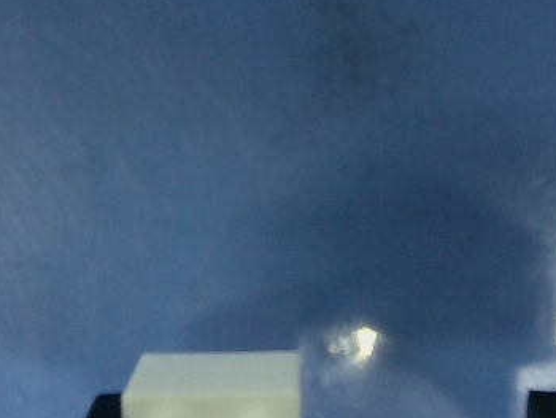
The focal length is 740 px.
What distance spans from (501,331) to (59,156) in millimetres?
101

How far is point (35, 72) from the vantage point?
152 millimetres

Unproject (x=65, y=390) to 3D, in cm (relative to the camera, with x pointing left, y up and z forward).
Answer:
(4.7, -4.0, 16.7)

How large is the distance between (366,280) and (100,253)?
0.188 ft

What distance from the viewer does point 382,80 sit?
0.494ft

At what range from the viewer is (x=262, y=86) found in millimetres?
151

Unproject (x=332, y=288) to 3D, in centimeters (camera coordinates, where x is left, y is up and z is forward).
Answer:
(-1.2, -1.7, 16.0)

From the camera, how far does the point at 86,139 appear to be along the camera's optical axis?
0.155 metres

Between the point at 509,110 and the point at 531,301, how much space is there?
4.1 cm

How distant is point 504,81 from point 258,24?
2.05 inches

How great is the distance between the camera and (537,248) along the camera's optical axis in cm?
15.7

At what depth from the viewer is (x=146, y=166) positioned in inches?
6.12

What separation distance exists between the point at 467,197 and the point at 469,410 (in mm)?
47

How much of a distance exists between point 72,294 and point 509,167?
9.7cm

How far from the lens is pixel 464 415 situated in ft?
0.543

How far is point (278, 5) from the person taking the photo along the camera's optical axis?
14.8 centimetres

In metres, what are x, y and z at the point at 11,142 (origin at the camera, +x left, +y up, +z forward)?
(0.056, 0.014, 0.155)

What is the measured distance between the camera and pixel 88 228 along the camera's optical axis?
0.159m
